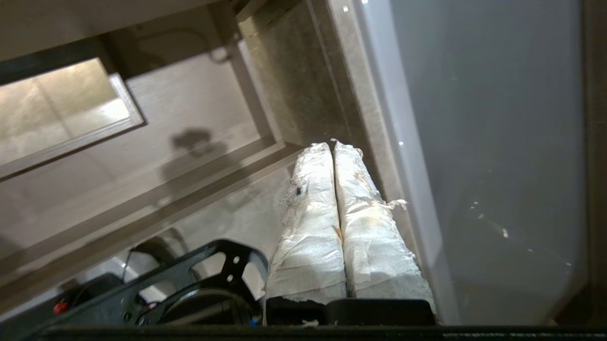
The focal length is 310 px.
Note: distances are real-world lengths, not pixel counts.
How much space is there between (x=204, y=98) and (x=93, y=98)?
252 millimetres

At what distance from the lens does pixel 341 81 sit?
1.976ft

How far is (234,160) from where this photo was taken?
2.508 ft

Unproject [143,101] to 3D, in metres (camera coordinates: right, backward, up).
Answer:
(-0.370, -0.701, 0.161)

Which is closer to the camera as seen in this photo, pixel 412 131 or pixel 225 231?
pixel 412 131

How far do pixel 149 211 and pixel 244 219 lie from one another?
33.5 centimetres

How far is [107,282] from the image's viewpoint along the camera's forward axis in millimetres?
745

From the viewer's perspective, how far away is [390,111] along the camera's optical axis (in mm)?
607

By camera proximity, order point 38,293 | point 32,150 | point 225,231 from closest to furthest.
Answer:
point 38,293, point 32,150, point 225,231

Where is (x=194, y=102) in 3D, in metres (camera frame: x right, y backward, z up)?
(-0.270, -0.750, 0.170)

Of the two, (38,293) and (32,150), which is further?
(32,150)

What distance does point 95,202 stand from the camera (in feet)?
2.295

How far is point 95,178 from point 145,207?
14.0cm

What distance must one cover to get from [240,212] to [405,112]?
57.1cm

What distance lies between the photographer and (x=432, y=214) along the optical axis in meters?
0.723

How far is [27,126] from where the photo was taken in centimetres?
66.7

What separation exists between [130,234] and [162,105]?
1.007ft

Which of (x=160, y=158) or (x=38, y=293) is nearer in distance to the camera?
(x=38, y=293)

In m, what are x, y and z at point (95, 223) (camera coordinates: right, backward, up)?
(-0.467, -0.677, -0.118)

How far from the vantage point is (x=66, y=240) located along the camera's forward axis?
2.132ft

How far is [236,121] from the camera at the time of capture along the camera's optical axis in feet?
2.646

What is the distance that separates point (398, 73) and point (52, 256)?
0.790 metres

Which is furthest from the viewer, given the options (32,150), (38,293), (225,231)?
(225,231)
